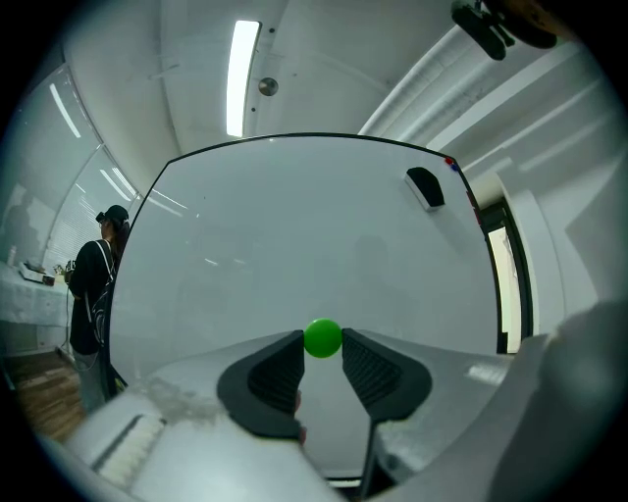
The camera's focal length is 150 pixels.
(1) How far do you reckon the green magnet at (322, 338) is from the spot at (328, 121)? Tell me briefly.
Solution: That's roughly 86.6 inches.
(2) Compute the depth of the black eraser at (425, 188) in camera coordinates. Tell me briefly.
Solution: Roughly 10.9 inches.
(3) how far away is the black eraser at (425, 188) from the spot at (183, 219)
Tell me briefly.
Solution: Somewhere around 23.9 inches.
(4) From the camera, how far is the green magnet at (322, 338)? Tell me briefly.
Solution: It's roughly 3.9 inches from the lens.
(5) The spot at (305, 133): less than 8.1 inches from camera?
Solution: No
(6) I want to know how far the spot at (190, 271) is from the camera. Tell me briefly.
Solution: Depth: 10.5 inches.
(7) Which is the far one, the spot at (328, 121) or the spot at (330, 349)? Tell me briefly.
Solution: The spot at (328, 121), by depth.
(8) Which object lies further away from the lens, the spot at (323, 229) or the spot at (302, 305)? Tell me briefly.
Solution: The spot at (323, 229) is further.
